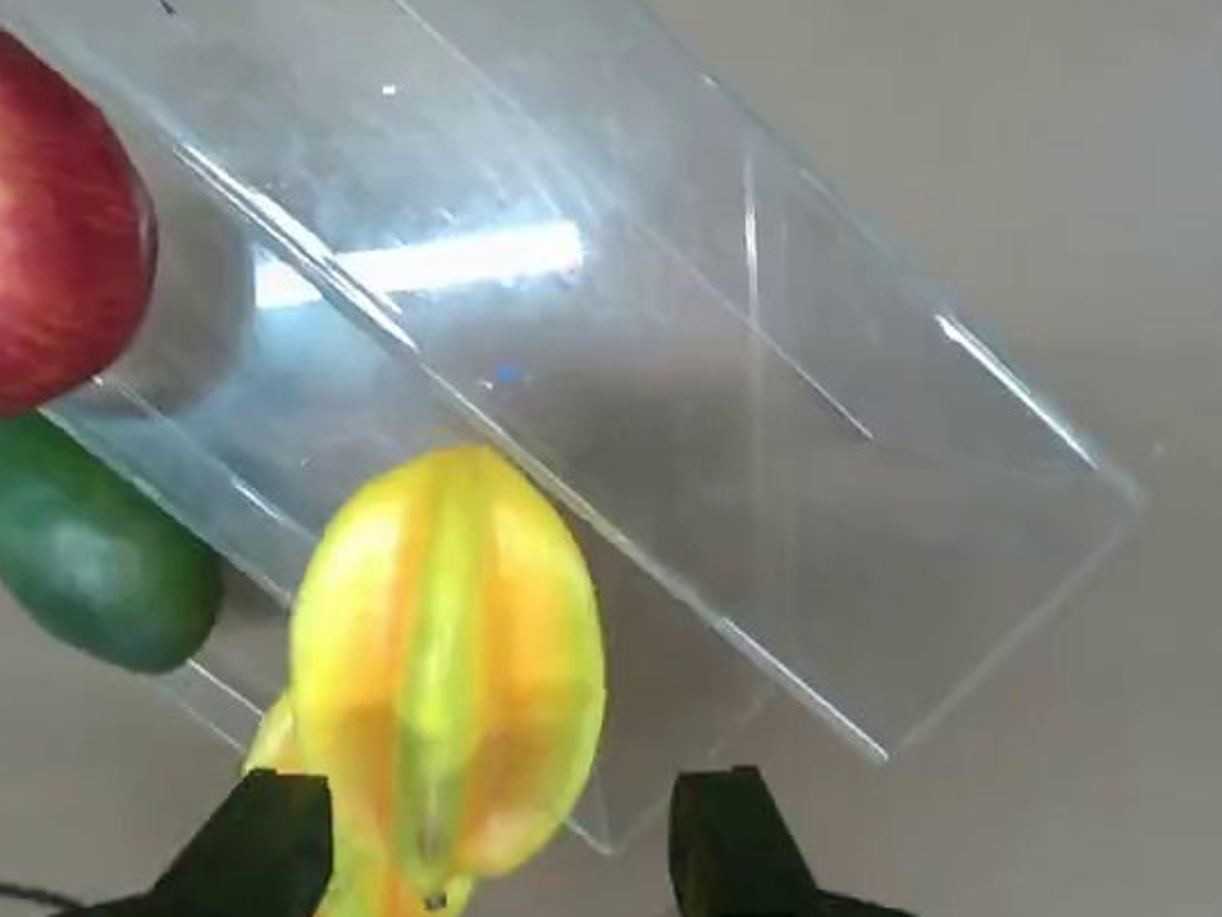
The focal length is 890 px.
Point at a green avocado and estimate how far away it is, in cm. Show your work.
Location: (87, 553)
Opposite edges: (24, 607), (124, 482)
Size in the image = sqrt((124 - 24)**2 + (607 - 482)**2) = 160 px
Real size ~ 4.6 cm
Distance = focal length * real size / size in the image = 890 * 4.6 / 160 = 25.6 cm
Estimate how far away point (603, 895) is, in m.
0.36
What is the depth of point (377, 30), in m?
0.29
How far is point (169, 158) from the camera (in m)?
0.30
